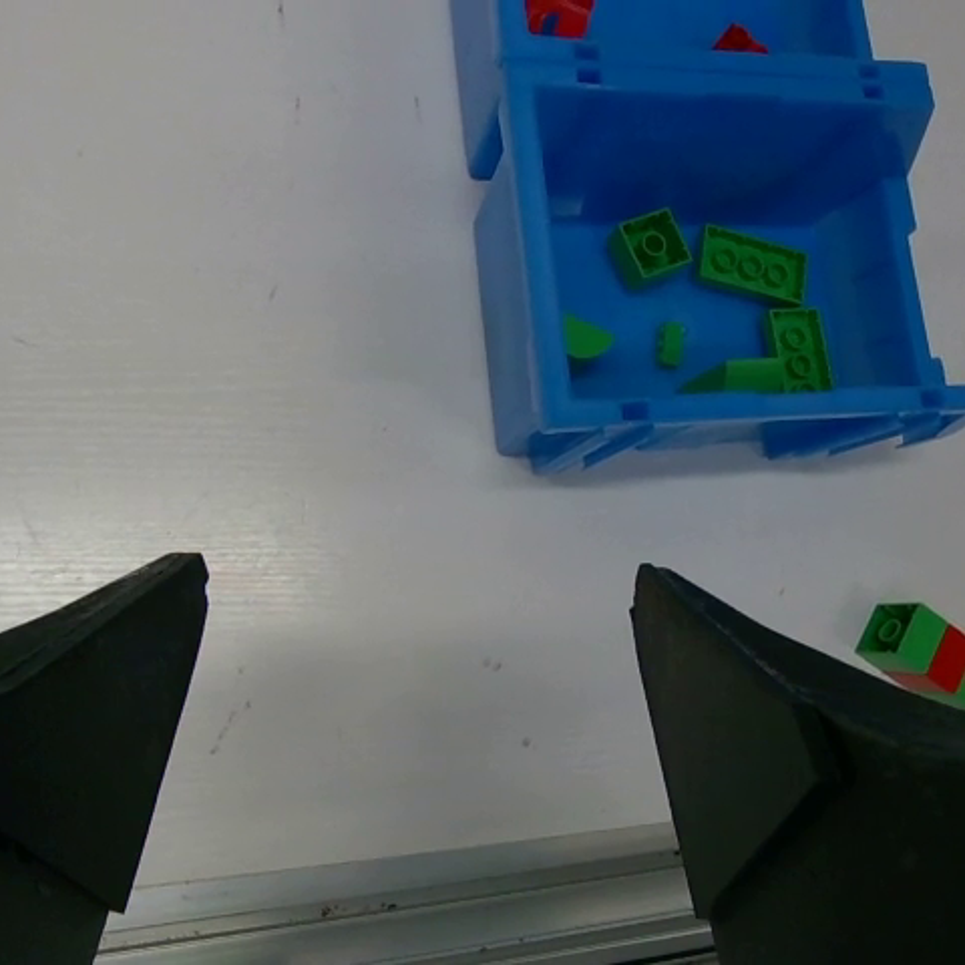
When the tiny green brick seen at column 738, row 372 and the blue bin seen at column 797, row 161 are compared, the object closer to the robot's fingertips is the tiny green brick.
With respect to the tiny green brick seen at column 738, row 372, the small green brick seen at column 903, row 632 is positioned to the right in the frame.
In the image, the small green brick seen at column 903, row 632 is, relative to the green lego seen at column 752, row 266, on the right.
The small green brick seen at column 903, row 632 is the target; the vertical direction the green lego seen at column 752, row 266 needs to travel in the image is down.
